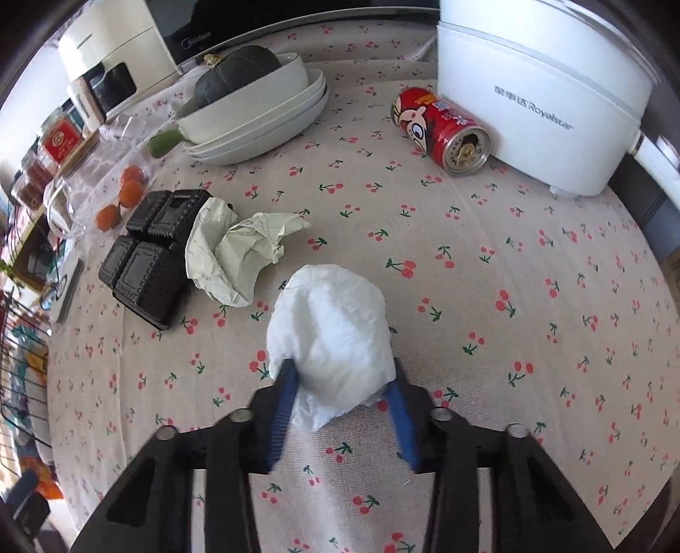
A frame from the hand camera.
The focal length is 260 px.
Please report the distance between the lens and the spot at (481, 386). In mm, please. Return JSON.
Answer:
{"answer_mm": 115}
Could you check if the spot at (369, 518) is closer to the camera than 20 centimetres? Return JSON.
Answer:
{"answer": true}
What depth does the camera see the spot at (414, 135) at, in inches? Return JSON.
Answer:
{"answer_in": 7.1}
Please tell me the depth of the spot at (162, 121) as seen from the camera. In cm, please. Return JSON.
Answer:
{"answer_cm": 25.8}
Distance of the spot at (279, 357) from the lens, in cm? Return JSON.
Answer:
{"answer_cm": 11.0}
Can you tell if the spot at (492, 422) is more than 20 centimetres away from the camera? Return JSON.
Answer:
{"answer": false}
